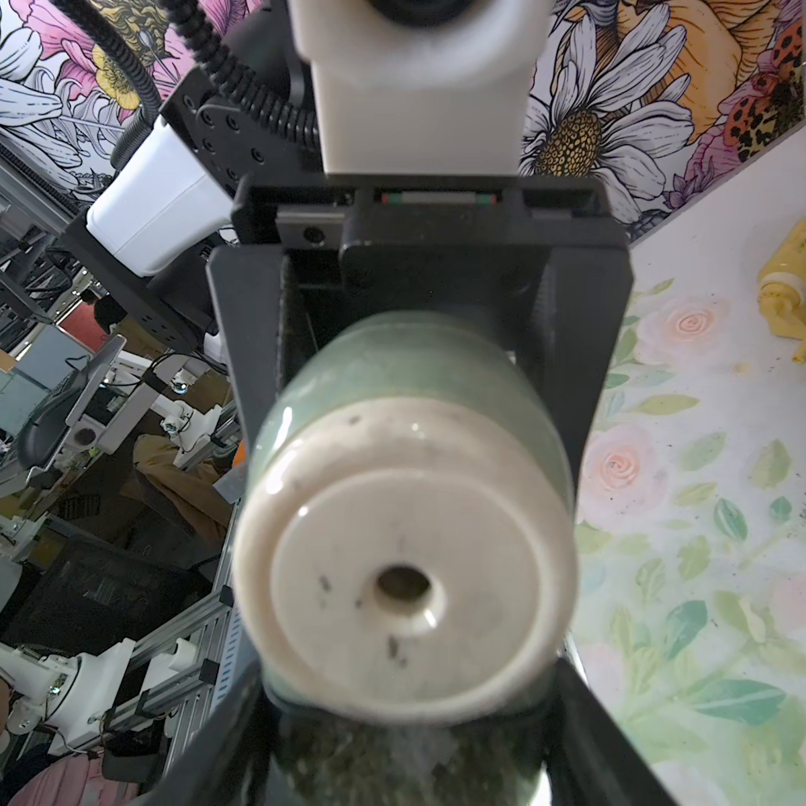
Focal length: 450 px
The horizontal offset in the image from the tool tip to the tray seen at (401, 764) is 1 millimetre to the left.
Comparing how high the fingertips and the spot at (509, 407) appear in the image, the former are lower.
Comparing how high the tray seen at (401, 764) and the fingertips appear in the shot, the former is lower.
